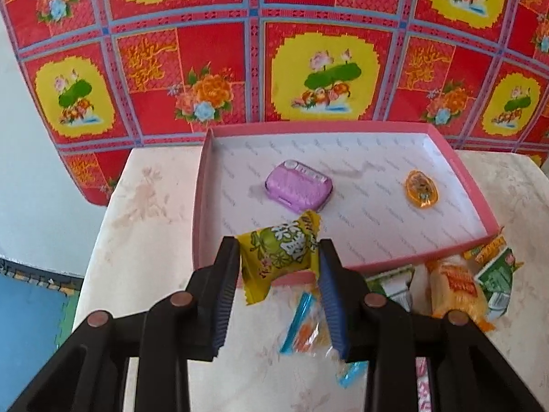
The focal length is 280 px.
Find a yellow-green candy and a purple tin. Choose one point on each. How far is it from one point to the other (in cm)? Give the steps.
Yellow-green candy: pixel (280, 255), depth ~ 11.1 cm
Purple tin: pixel (298, 186), depth ~ 25.6 cm
Difference in the image plane ~ 2.9 cm
Depth difference = 25.6 - 11.1 = 14.5 cm
Distance = sqrt(difference in the image plane**2 + depth difference**2) = sqrt(2.9**2 + 14.5**2) = 14.8 cm
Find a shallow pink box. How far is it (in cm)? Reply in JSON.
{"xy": [202, 209], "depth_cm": 24.2}
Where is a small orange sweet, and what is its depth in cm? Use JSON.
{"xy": [422, 190], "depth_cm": 25.6}
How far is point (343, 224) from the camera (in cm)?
24.8
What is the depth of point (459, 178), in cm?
27.0
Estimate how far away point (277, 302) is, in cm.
19.7
